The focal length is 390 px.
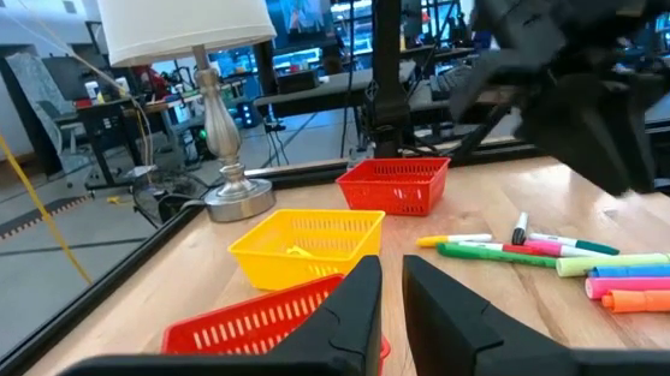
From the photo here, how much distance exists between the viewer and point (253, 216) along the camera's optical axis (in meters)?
0.69

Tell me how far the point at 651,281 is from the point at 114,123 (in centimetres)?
439.6

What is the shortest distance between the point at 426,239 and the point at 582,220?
20.0 cm

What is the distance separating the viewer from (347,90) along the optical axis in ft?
3.74

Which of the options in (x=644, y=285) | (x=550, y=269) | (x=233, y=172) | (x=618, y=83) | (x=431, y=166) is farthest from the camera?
(x=233, y=172)

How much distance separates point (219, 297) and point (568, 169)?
57.9 centimetres

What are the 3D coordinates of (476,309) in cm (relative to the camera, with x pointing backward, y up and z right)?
(-7.0, -2.2, 2.6)

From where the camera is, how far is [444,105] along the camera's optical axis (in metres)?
1.08

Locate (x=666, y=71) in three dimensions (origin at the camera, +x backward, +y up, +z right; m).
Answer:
(-0.267, 0.082, 0.235)

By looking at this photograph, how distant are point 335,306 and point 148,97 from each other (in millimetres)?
4631

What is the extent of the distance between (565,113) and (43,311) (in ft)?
9.27

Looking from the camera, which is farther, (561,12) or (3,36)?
(3,36)

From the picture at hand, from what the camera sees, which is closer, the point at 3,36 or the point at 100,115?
the point at 100,115

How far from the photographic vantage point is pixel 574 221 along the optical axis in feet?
1.57

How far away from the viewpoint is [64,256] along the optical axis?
3007mm

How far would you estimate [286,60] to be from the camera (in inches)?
50.50

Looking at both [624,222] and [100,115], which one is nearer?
[624,222]

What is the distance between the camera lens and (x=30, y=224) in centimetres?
395.1

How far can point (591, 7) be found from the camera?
0.805 feet

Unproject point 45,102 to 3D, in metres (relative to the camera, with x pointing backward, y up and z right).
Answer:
(-3.774, 0.802, -2.734)

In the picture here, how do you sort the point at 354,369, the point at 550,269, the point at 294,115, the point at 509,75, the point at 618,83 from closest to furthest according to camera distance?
the point at 354,369
the point at 509,75
the point at 618,83
the point at 550,269
the point at 294,115

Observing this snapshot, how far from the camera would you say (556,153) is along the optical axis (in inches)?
10.50

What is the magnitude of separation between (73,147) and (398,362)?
17.123 ft
